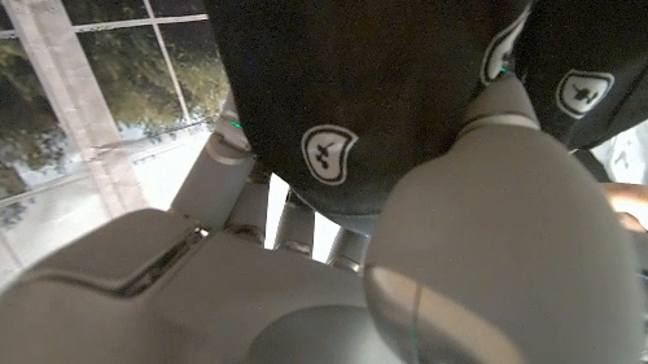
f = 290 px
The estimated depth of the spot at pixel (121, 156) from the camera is 326 mm.
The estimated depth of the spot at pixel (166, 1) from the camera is 335 mm.
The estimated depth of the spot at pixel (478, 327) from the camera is 44 mm.
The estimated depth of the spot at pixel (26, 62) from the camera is 275 mm.
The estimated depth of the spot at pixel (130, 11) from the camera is 316 mm.
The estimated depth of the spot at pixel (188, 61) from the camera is 356 mm.
